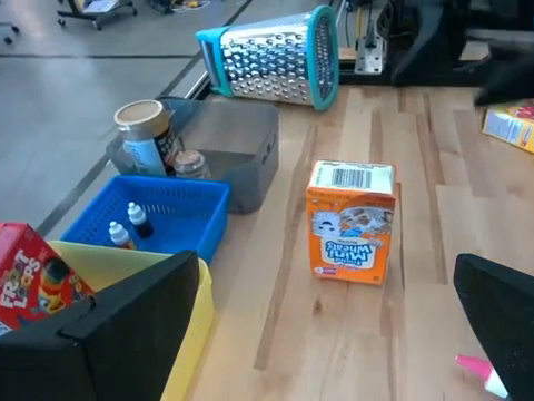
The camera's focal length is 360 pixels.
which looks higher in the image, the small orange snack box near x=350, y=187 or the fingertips The small orange snack box near x=350, y=187.
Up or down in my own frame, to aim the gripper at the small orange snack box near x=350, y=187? Down.
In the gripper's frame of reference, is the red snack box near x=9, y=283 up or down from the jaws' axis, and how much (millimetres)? 93 millimetres down.
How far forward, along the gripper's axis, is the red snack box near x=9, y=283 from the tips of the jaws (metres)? 0.135 metres.
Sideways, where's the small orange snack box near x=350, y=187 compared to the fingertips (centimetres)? 3.3 centimetres to the right.
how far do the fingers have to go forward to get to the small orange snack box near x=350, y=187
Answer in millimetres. 180 millimetres.
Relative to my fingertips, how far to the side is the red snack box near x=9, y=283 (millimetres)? 227 millimetres to the left.
